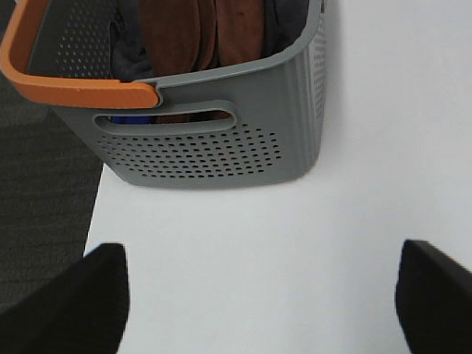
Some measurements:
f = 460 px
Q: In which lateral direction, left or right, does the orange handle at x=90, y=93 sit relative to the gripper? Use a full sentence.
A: The orange handle at x=90, y=93 is positioned to the gripper's left.
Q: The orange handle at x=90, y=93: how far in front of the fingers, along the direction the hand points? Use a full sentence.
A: Looking down the gripper's axis, the fingertips are behind the orange handle at x=90, y=93 by 24 centimetres.
